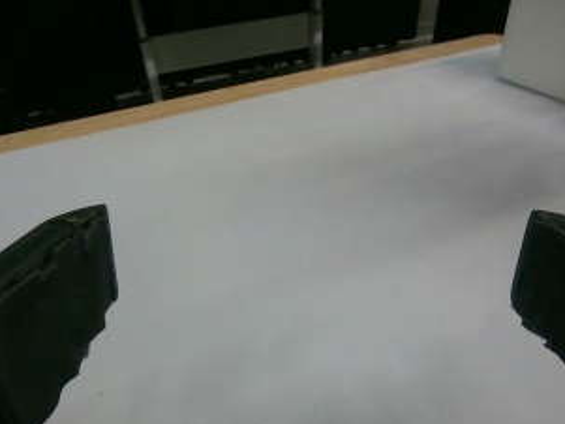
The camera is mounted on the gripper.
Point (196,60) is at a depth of 1693 millimeters.
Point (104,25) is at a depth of 1495 millimeters.
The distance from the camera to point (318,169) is 328 millimeters.
